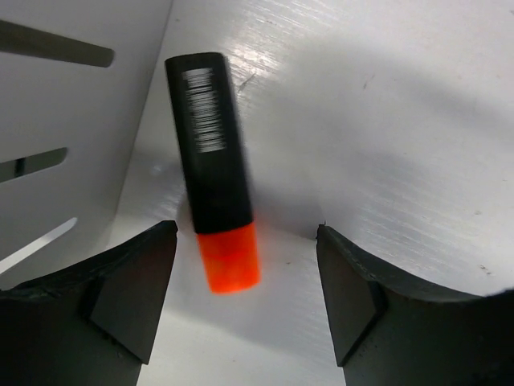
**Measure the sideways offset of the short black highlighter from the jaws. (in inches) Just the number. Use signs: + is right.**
-0.6

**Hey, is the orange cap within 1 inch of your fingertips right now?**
yes

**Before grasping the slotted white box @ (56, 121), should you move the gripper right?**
no

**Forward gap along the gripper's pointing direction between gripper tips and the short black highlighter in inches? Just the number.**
0.6

